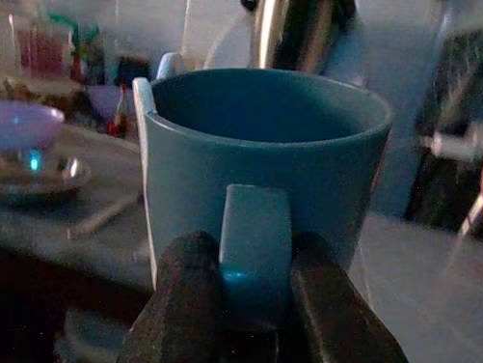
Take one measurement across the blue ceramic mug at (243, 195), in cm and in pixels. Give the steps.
Actual size: about 6.4 cm
Endpoints: (144, 181), (363, 214)
Size in pixels = sqrt((363 - 144)^2 + (214 - 181)^2) = 221 px
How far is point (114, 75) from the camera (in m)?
0.916
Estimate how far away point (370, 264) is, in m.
0.416
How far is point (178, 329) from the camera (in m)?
0.060
